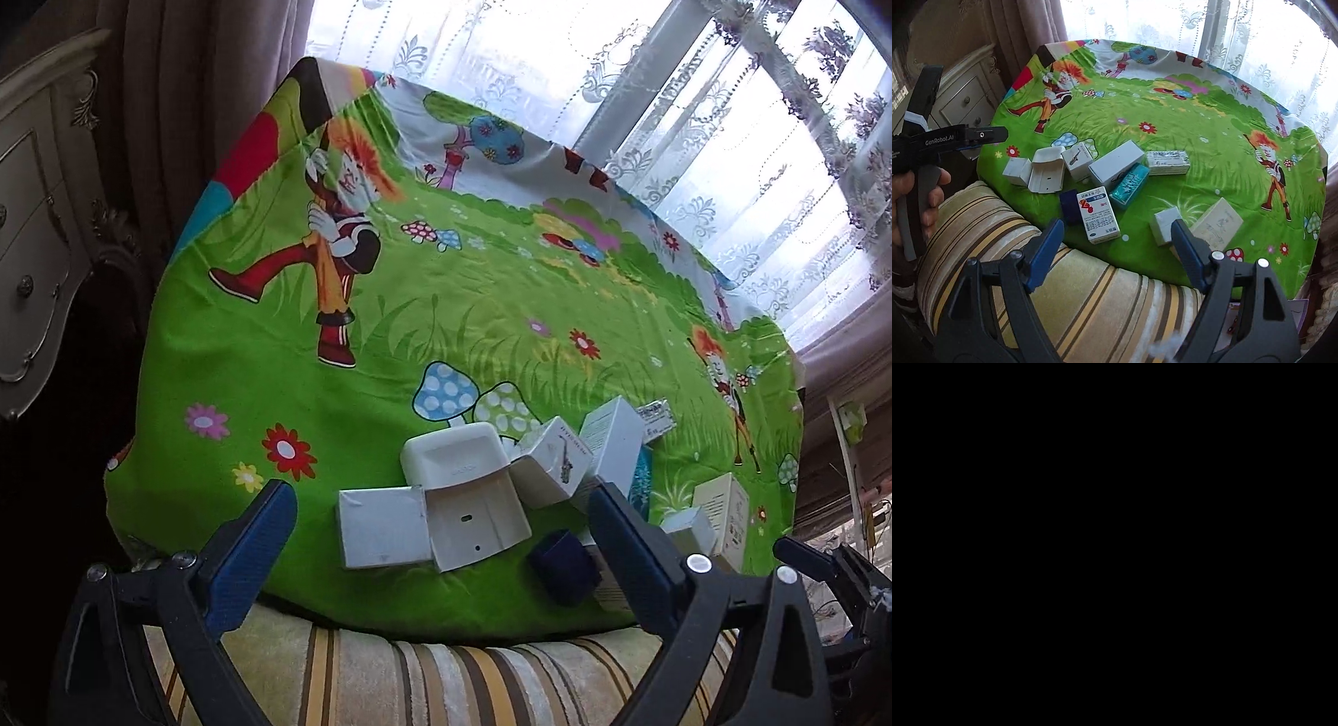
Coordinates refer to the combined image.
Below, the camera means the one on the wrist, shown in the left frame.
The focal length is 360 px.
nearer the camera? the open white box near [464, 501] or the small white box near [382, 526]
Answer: the small white box
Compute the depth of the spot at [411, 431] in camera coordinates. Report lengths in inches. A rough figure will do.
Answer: 9 in
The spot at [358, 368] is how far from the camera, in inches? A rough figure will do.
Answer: 10 in
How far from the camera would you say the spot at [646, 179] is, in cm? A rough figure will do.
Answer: 56 cm
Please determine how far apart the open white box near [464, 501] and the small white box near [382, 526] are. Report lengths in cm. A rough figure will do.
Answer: 7 cm
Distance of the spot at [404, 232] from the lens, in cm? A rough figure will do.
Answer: 34 cm
